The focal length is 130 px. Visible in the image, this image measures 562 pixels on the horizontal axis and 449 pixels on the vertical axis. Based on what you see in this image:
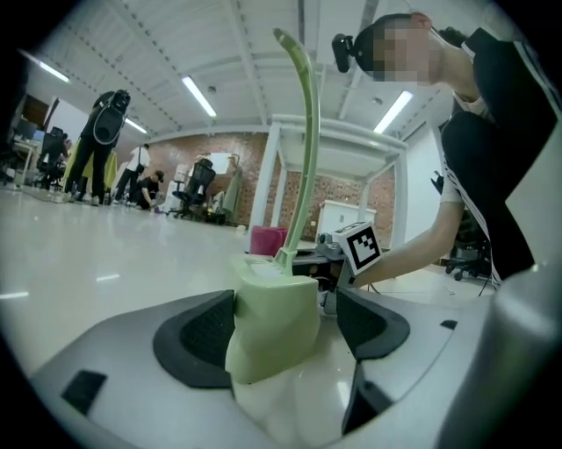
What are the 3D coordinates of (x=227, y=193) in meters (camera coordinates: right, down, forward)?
(-1.066, -0.566, 2.287)

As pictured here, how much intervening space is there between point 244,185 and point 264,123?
1713 millimetres

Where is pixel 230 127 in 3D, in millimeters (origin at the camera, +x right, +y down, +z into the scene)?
(-1484, -2590, 2938)

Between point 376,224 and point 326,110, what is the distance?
2774mm

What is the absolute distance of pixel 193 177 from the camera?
1904 mm

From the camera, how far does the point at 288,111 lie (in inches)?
100.57

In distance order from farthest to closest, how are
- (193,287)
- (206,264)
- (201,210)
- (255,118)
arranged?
(255,118) → (201,210) → (206,264) → (193,287)

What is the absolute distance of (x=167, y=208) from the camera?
2524 mm

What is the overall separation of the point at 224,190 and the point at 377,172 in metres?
2.925

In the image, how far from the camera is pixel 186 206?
208.8 centimetres

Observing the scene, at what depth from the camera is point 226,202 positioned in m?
2.236

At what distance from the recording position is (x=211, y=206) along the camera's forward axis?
2.244 m

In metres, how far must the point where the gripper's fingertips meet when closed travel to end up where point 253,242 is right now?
0.123

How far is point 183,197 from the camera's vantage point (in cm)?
188.8

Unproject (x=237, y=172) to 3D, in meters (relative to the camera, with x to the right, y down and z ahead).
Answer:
(-0.963, -1.033, 2.452)

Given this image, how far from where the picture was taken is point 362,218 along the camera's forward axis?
3.428ft

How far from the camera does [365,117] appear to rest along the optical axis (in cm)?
217.2

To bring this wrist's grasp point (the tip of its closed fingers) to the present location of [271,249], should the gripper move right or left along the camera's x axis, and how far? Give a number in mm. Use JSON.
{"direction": "left", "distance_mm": 30}

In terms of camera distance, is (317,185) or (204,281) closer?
(204,281)

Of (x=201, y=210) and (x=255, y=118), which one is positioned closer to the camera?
(x=201, y=210)

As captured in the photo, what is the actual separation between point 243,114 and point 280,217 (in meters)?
2.842

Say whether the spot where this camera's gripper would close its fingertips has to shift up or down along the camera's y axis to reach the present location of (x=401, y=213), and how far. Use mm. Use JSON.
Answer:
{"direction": "up", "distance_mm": 108}

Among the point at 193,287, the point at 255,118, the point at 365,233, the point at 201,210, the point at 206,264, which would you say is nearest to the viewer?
the point at 365,233

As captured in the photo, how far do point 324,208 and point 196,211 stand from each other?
2560 mm

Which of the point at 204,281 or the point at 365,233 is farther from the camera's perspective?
the point at 204,281

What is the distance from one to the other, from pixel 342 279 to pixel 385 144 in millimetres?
812

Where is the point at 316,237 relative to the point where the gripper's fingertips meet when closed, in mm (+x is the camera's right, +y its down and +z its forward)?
(603, 210, 2502)
